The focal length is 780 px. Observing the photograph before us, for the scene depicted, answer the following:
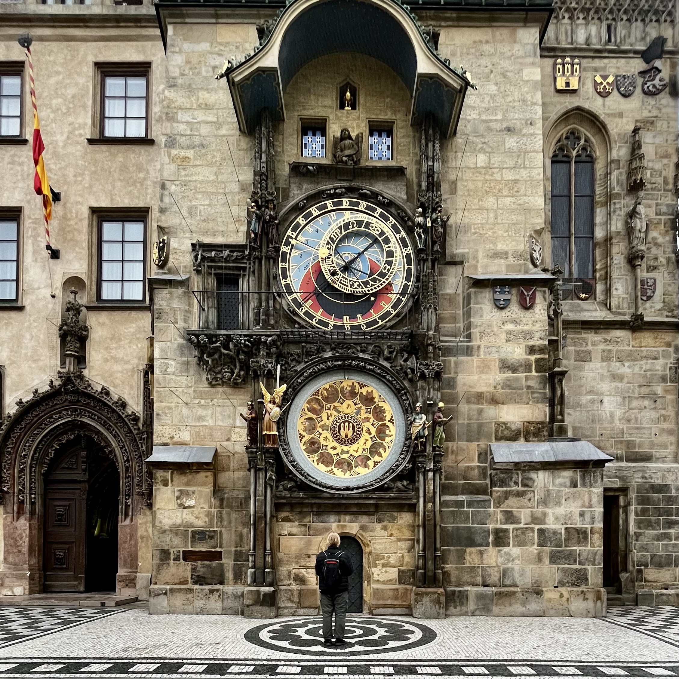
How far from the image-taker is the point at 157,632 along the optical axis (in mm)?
10148

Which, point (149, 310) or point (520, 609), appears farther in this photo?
point (149, 310)

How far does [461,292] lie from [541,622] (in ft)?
16.9

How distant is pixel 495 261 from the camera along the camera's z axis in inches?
502

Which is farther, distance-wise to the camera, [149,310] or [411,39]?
[149,310]

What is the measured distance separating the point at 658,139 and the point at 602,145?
1036mm

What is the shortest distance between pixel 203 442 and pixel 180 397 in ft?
2.59

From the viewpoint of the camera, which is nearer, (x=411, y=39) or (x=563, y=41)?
(x=411, y=39)

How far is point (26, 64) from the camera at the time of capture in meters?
15.3

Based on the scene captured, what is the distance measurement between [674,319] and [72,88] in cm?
1239

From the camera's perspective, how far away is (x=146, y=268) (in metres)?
15.1

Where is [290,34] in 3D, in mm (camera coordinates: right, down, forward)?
(-751, -4718, 12023)

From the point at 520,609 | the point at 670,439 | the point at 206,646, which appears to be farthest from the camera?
the point at 670,439

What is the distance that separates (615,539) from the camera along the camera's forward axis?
14227 millimetres

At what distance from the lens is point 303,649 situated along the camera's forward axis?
914 centimetres

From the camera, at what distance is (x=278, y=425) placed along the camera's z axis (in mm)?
11883

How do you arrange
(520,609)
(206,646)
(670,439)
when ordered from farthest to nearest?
(670,439)
(520,609)
(206,646)

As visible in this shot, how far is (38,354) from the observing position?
1473 cm

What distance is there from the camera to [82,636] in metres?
9.98

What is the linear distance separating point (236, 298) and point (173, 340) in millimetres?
1227

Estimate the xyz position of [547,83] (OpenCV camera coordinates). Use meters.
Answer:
(4.03, -4.95, 15.05)

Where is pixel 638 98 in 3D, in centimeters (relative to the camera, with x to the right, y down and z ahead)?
(579, -467, 1507)

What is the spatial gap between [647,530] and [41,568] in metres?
11.2
